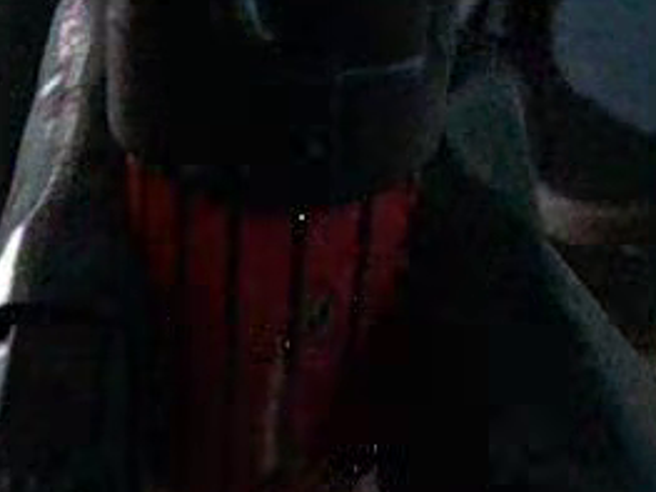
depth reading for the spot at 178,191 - 65 mm
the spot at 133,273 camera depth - 66 mm
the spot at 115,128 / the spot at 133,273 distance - 10 mm
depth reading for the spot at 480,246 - 71 mm
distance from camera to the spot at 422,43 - 62 mm
